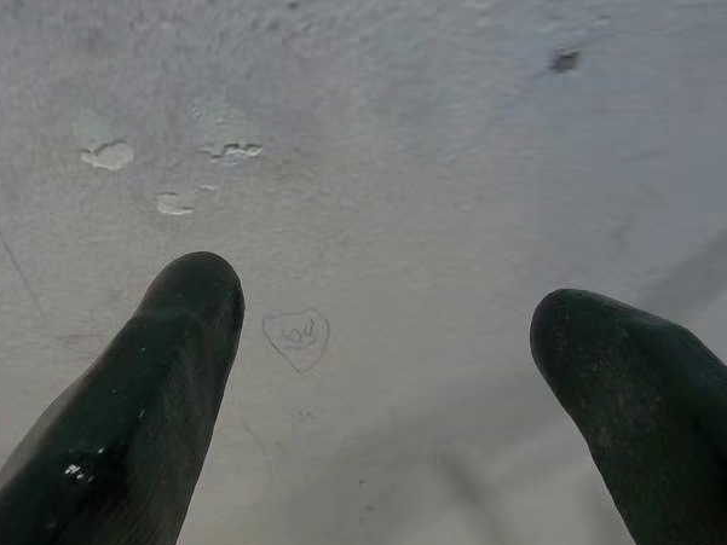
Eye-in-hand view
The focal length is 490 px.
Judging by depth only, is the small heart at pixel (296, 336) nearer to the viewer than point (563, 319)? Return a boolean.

false

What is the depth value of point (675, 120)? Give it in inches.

Depth: 6.6in.

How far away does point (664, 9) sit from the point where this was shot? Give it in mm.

Looks like 145mm.

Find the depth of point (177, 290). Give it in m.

The depth is 0.084m.

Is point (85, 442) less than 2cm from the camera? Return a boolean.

false

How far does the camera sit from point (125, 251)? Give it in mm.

It's 177mm away.

